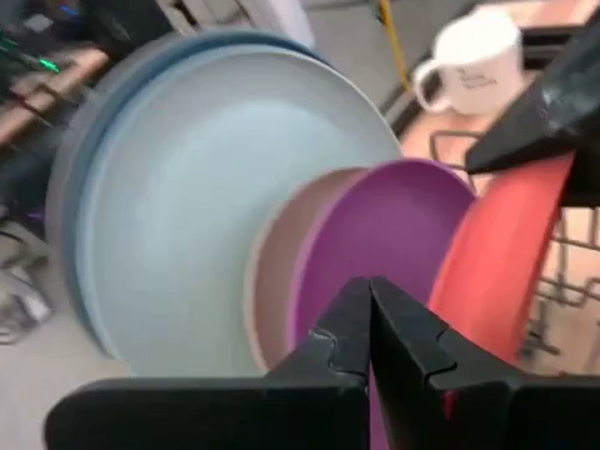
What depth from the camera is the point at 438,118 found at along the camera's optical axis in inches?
21.78

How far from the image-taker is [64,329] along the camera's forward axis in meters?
2.049

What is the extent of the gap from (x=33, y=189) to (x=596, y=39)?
2.416 meters

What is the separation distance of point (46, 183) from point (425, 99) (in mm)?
2097

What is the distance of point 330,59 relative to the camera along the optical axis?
109.61 inches

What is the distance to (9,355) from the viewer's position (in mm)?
2104

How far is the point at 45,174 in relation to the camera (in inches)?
82.49

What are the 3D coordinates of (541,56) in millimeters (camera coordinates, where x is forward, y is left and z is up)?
(514, -322, 225)

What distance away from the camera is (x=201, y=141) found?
0.287 meters

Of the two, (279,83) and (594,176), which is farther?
(279,83)

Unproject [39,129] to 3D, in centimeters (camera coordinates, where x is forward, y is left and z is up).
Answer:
(197.5, 120.8, 44.5)

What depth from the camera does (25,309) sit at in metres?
2.279

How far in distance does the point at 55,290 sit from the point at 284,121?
244.1cm

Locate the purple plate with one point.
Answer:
(380, 231)

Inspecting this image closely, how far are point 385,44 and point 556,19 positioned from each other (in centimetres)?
219.6

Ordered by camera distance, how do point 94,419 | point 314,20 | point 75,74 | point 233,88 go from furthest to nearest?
1. point 314,20
2. point 75,74
3. point 233,88
4. point 94,419

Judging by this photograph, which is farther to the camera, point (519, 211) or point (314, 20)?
point (314, 20)

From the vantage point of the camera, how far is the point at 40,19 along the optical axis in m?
2.169
